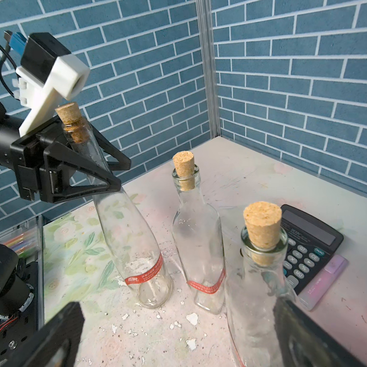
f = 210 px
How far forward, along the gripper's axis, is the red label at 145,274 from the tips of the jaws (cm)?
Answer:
about 16.8 cm
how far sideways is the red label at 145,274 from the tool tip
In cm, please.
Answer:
4.3 cm left
